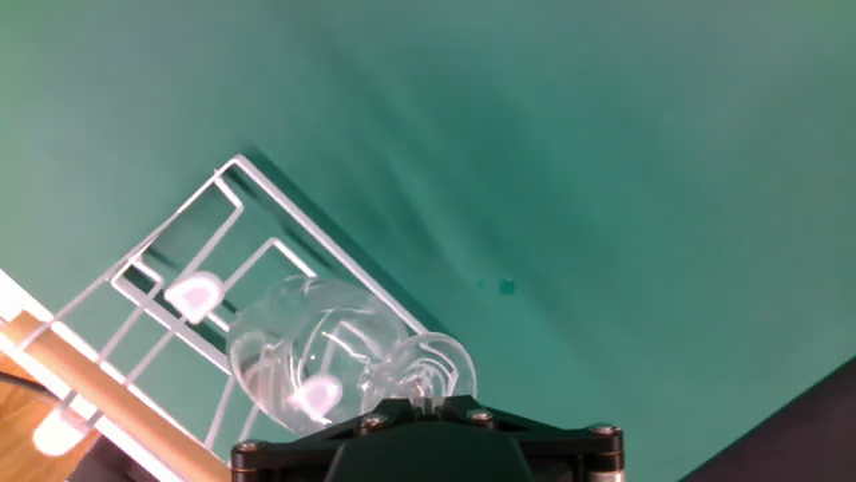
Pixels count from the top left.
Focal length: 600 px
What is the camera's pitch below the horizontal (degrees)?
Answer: 69 deg
